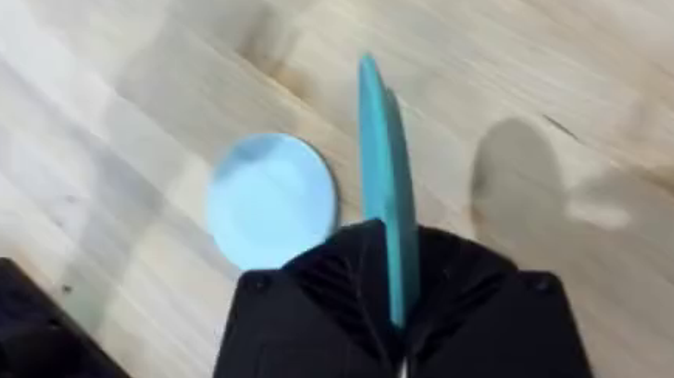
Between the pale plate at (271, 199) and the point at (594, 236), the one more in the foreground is the point at (594, 236).
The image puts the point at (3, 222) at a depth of 22.8 in.
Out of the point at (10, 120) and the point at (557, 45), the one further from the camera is the point at (10, 120).
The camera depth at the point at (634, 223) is 14.0 in.
